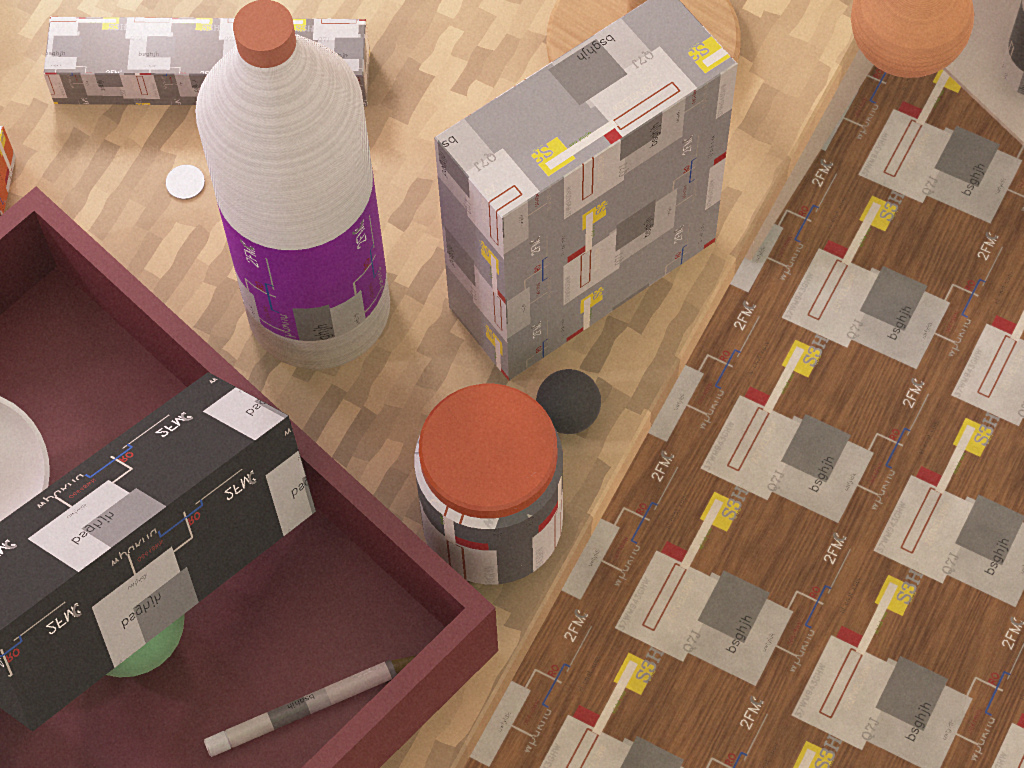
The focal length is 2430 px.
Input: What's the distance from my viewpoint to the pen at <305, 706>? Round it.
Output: It's 1.4m away.
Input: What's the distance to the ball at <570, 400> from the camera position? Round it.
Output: It's roughly 1.4m from the lens.
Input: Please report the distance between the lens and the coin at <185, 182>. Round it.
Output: The coin at <185, 182> sits about 1.5m away.
